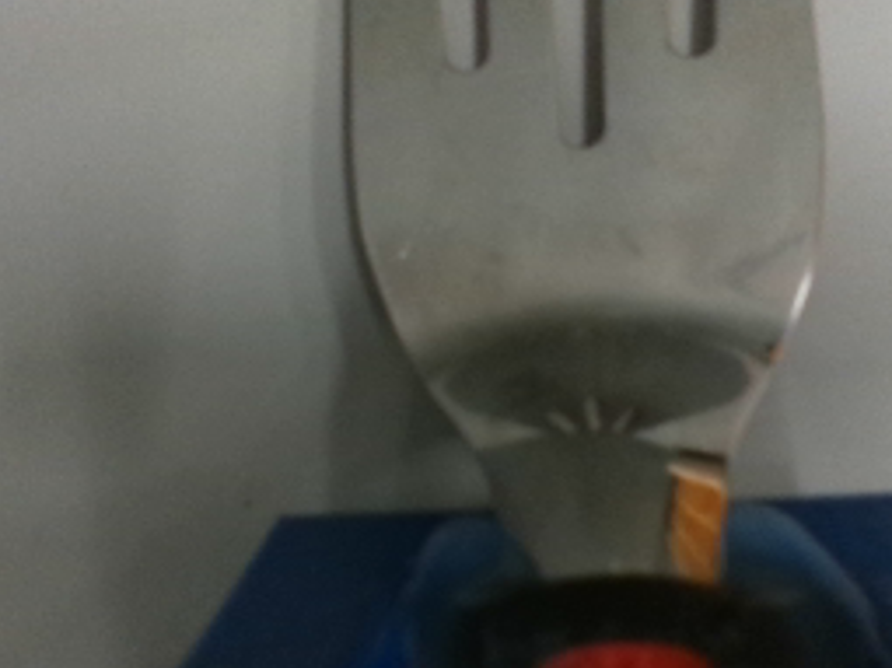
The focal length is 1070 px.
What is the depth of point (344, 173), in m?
0.101
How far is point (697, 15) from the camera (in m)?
0.099
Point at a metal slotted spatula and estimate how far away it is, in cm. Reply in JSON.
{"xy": [585, 145], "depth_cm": 9.6}
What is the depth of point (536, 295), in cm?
9.3
